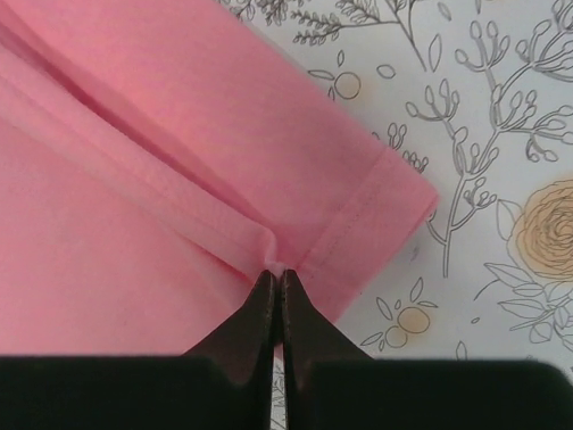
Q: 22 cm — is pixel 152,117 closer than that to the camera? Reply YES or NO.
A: YES
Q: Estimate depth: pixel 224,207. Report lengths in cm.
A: 16.4 cm
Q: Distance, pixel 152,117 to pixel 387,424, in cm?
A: 15.0 cm
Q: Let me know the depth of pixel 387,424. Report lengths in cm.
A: 3.1 cm
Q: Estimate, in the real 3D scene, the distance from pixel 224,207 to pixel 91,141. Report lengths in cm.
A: 5.3 cm
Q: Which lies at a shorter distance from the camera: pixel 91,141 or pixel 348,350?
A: pixel 348,350
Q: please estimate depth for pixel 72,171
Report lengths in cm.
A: 16.9 cm
